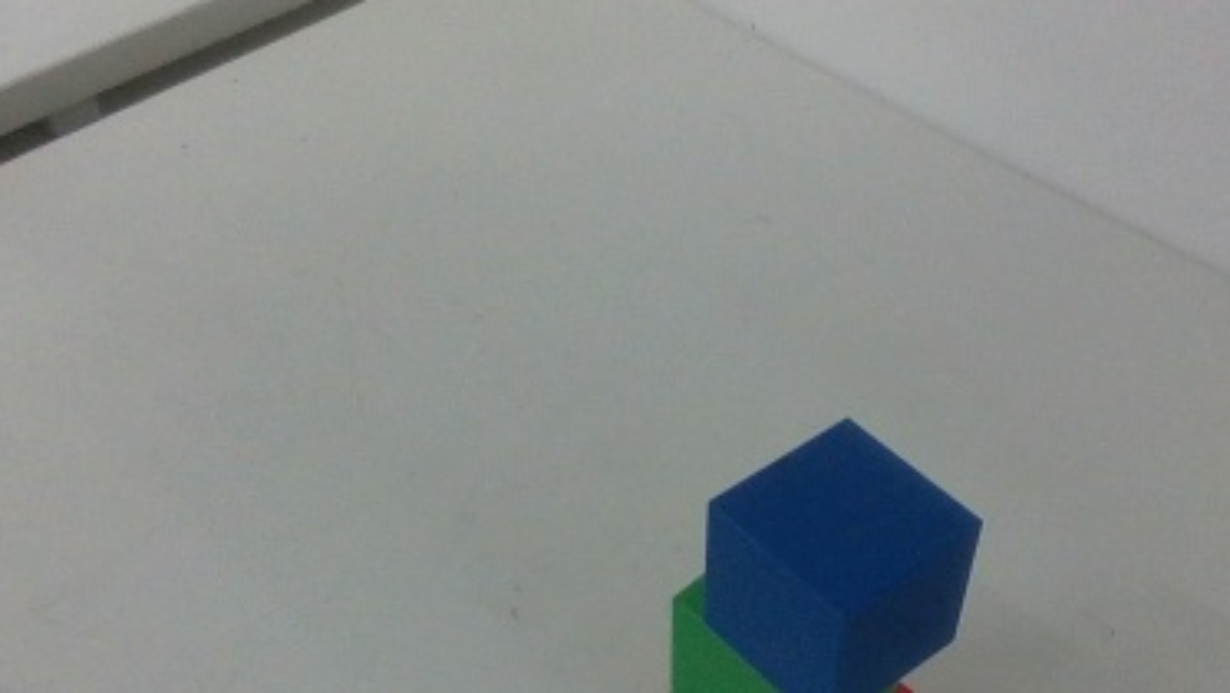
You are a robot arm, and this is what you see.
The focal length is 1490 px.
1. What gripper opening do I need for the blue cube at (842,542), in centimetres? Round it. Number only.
7
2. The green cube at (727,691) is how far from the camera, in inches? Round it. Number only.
17
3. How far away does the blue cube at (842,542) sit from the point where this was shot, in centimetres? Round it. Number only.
38
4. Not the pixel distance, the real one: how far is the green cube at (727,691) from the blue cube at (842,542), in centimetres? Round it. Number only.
8
